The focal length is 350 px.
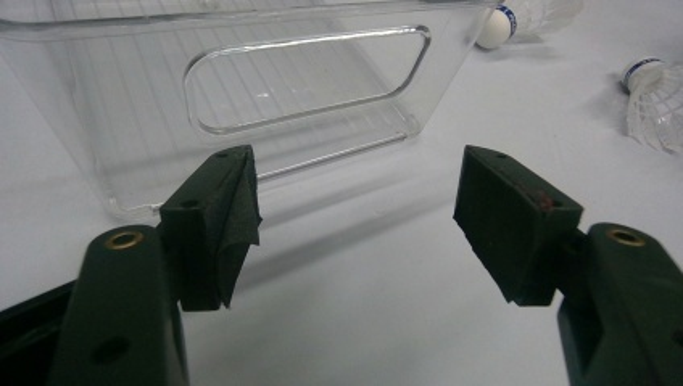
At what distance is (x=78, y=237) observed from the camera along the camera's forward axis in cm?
12.3

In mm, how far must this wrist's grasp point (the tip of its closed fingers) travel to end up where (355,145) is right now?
73

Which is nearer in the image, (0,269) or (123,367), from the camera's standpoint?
(123,367)

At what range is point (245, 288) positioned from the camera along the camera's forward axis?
0.13m

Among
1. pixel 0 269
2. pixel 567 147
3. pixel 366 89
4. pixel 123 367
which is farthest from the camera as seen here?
pixel 567 147

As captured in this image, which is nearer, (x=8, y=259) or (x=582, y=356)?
(x=582, y=356)

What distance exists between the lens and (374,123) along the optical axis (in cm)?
19.0

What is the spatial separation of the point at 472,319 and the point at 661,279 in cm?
9.0

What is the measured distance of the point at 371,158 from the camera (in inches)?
6.95

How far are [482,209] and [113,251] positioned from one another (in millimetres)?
87

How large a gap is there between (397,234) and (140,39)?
0.12m

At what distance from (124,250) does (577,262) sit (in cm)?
9.2

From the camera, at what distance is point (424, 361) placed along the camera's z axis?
12.9 centimetres

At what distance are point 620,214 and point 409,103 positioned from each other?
5.65 inches

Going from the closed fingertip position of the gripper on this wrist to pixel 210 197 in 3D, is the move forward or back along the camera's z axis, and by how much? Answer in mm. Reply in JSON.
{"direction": "back", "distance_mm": 32}

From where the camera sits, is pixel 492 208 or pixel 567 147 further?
pixel 567 147

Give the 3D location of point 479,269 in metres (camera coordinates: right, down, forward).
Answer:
(0.062, 0.034, 0.156)

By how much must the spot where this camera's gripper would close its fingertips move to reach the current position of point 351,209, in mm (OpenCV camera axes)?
(0, 12, 50)

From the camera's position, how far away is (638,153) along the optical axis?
0.23 meters

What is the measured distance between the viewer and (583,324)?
0.07 metres

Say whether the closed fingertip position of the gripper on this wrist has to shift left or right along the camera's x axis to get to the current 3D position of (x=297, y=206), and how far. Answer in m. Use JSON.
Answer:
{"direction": "left", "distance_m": 0.024}

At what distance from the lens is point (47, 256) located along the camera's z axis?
118mm

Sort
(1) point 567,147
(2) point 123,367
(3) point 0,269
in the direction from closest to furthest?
(2) point 123,367 → (3) point 0,269 → (1) point 567,147

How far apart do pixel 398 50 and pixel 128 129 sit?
155 mm

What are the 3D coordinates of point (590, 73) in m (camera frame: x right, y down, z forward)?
(0.203, -0.098, 0.283)

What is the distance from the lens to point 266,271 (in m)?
0.13

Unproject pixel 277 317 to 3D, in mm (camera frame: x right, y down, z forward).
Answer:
(-23, 45, 125)
